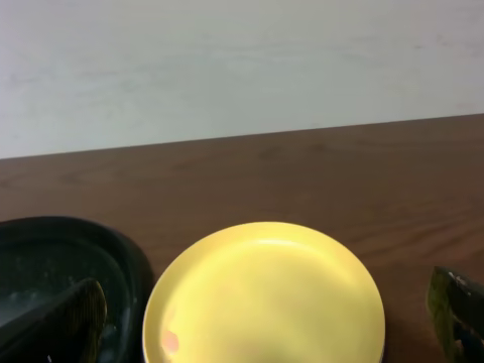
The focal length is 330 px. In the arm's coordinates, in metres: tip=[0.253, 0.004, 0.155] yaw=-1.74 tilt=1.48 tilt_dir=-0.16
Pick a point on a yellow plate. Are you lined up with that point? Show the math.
Yellow plate: at (264, 297)
Spot straight below the gripper: below the picture
Gap right in the picture: about -0.009 m
Gap up in the picture: about 0.137 m
Picture right, in the arm's axes = (cos(yaw), sin(yaw)) = (cos(-1.74), sin(-1.74)) = (-0.168, -0.986)
Picture up, in the arm's axes = (-sin(yaw), cos(yaw)) = (0.986, -0.168)
Move = gap right * picture right + gap up * picture up = -0.009 * (-0.168, -0.986) + 0.137 * (0.986, -0.168) = (0.137, -0.014) m
Target = tip + move = (0.253, 0.004) + (0.137, -0.014) = (0.390, -0.010) m
Length of the move = sqrt(0.137^2 + (-0.014)^2) = 0.138 m
Lined up (within 0.02 m)? 0.138 >= 0.02, so no
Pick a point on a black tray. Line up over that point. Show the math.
Black tray: at (13, 261)
Spot straight below the gripper: below the picture
Gap right in the picture: about -0.291 m
Gap up in the picture: about 0.204 m
Picture right, in the arm's axes = (cos(yaw), sin(yaw)) = (cos(-1.74), sin(-1.74)) = (-0.168, -0.986)
Picture up, in the arm's axes = (-sin(yaw), cos(yaw)) = (0.986, -0.168)
Move = gap right * picture right + gap up * picture up = -0.291 * (-0.168, -0.986) + 0.204 * (0.986, -0.168) = (0.250, 0.253) m
Target = tip + move = (0.253, 0.004) + (0.250, 0.253) = (0.503, 0.257) m
Length of the move = sqrt(0.250^2 + 0.253^2) = 0.356 m
Already lined up (within 0.02 m)? 0.356 >= 0.02, so no
